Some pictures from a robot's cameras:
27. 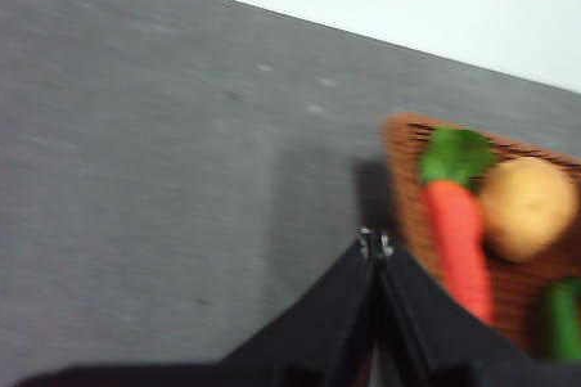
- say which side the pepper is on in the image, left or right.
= right
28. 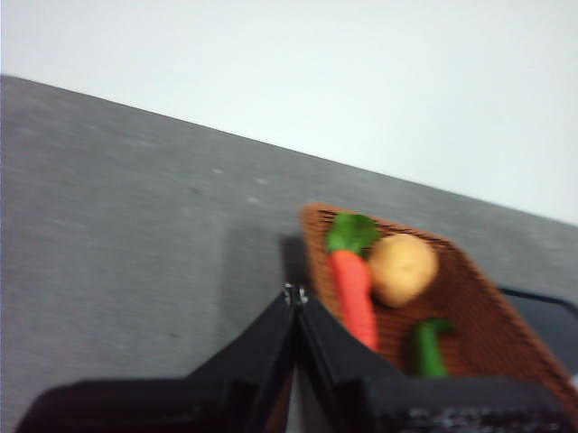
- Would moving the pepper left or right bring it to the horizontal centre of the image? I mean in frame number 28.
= left
